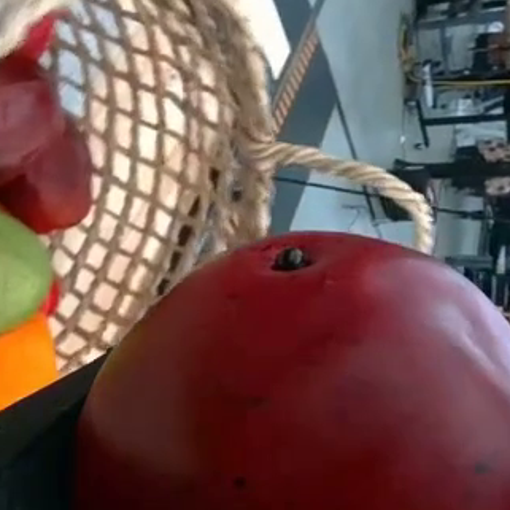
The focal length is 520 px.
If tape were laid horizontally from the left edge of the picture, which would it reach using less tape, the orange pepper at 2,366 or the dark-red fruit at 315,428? The orange pepper.
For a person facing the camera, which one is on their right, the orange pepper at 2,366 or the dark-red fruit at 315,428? The orange pepper.
